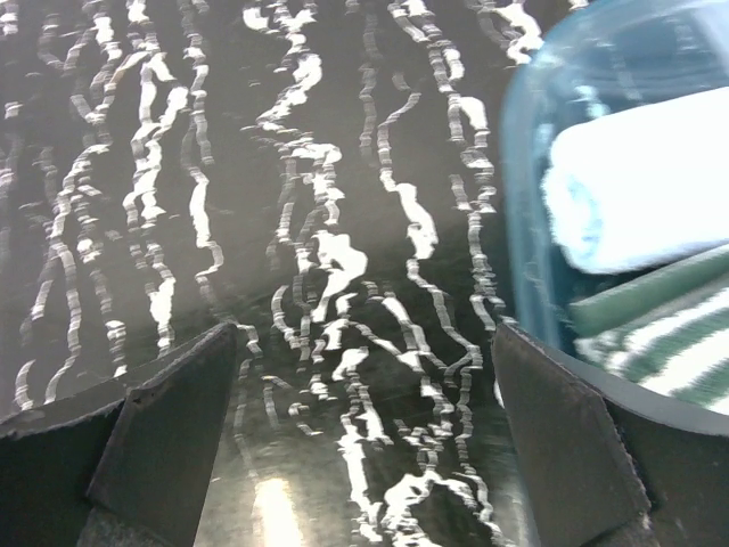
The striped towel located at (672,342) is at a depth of 6.1 inches.
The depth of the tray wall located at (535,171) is 10.7 inches.
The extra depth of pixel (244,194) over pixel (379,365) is 2.0 inches.
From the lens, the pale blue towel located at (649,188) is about 7.7 inches away.
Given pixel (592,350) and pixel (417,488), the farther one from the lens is pixel (417,488).
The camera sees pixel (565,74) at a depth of 11.2 inches.
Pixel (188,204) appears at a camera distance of 12.4 inches.
